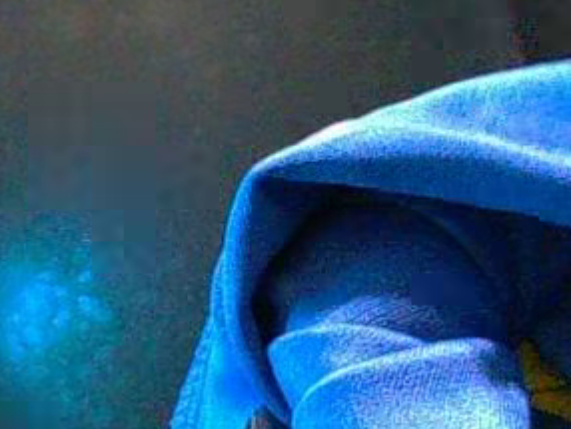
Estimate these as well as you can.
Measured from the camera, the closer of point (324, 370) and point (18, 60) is point (324, 370).
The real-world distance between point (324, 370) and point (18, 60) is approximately 27.1cm.
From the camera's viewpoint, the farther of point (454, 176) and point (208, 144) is point (208, 144).
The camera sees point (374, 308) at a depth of 8.7cm.
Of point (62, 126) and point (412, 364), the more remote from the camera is point (62, 126).
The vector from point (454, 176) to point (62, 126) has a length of 25.2cm.
